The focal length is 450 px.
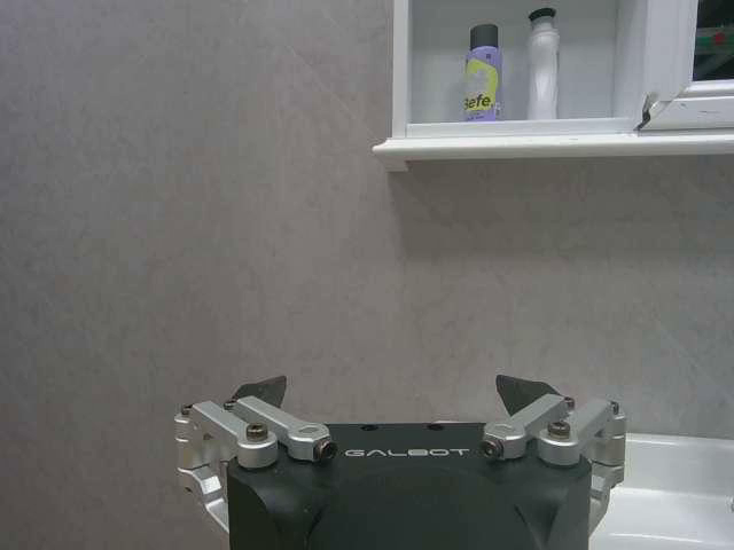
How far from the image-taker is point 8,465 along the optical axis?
808 millimetres

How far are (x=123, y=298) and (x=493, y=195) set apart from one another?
613 millimetres

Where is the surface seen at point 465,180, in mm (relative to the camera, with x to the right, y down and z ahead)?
(134, -141, 630)

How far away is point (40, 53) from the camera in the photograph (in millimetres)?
729

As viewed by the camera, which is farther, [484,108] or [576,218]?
[576,218]

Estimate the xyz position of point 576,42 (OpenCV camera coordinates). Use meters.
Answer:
(0.274, -0.317, 0.591)

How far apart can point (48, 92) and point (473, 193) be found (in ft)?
2.327

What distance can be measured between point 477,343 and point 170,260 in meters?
0.499

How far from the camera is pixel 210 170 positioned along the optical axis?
2.291 feet

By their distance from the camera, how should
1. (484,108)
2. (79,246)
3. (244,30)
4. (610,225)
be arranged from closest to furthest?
(484,108) → (610,225) → (244,30) → (79,246)

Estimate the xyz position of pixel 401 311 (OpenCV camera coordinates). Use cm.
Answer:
(4.7, 4.4, 66.2)

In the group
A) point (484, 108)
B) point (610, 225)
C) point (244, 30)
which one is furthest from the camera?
point (244, 30)

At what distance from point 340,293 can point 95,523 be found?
0.615m

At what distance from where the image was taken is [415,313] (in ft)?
2.160

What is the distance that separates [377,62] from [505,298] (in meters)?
0.384

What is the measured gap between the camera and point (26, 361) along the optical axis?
783mm

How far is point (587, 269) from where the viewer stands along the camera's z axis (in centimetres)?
61.2

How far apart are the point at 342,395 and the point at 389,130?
403 millimetres

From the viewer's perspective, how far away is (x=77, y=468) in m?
0.785

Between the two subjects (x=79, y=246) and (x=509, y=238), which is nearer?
(x=509, y=238)

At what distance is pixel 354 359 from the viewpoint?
0.681 meters

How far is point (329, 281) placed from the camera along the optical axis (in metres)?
0.678
